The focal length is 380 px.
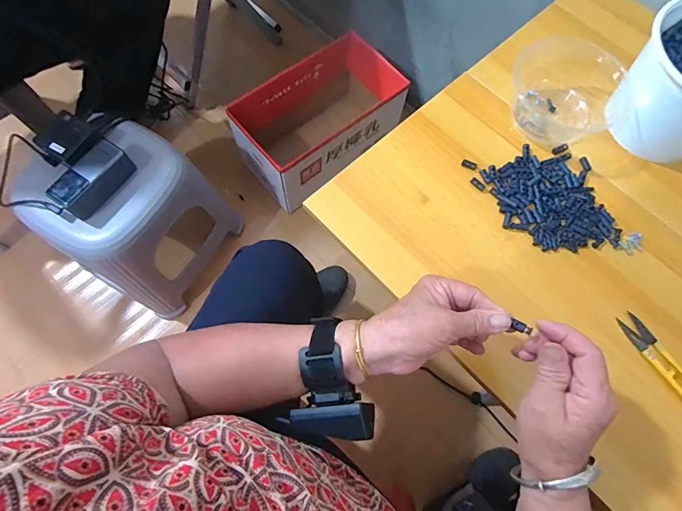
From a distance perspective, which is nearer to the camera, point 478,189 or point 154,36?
point 478,189

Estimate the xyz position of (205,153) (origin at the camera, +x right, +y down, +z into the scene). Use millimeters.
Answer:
(-362, -274, 1029)

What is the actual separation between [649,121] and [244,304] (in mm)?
513

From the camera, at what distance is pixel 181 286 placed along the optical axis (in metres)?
0.81

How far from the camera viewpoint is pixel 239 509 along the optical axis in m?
0.21

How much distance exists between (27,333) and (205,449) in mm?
862

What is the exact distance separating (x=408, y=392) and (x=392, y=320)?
61.9 cm

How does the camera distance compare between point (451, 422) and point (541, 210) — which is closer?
point (541, 210)

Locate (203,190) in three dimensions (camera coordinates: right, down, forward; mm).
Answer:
(-263, -124, 733)

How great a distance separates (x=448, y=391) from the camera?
32.83 inches

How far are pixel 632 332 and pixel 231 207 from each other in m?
0.82

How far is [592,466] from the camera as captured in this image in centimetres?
27.4

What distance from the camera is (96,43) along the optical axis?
71.8 centimetres

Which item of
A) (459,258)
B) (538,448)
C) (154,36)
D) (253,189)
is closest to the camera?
(538,448)

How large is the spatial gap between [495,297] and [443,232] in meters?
0.09

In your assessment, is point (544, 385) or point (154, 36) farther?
point (154, 36)

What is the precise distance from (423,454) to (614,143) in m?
0.65

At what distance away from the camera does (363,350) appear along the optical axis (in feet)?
0.99

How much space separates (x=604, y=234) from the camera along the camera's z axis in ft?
1.41

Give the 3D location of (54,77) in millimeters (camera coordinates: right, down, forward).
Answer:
(-733, -456, 979)

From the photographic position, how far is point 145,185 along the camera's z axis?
652 mm

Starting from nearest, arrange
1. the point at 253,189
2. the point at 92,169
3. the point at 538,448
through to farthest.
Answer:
the point at 538,448, the point at 92,169, the point at 253,189

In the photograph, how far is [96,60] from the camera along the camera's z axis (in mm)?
742
